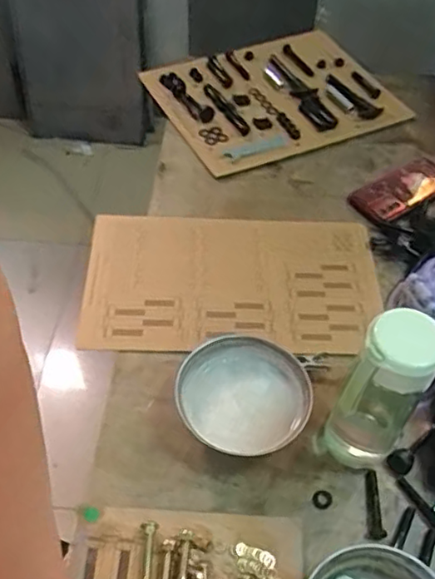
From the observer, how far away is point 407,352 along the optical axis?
0.49m

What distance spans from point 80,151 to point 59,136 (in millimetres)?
150

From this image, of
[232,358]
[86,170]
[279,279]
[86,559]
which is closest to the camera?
[86,559]

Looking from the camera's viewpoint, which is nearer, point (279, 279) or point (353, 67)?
point (279, 279)

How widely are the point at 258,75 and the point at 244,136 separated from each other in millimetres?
196

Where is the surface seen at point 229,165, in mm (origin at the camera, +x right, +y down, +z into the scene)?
(19, -196, 966)

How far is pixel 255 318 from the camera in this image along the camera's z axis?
76.3cm

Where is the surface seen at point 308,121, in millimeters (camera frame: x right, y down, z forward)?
(157, -287, 1040)

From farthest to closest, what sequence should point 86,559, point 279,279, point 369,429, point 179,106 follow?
point 179,106 > point 279,279 > point 369,429 > point 86,559

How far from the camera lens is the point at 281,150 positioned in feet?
3.22

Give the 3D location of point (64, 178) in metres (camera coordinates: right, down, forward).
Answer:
(-0.529, -0.381, 2.101)

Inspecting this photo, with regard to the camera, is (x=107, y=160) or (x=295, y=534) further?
(x=107, y=160)

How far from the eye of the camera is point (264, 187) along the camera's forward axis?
0.94 metres

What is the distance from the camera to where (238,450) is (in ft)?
1.97

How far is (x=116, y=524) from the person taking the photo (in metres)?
0.58

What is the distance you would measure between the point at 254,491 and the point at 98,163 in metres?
1.71

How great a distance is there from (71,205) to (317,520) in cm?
160.9

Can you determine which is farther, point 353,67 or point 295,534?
point 353,67

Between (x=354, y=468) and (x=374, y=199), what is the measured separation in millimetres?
449

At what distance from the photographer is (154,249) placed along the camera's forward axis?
0.84 m

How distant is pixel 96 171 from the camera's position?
2107 mm

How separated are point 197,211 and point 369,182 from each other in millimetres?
277

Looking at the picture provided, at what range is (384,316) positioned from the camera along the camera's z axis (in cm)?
52.0
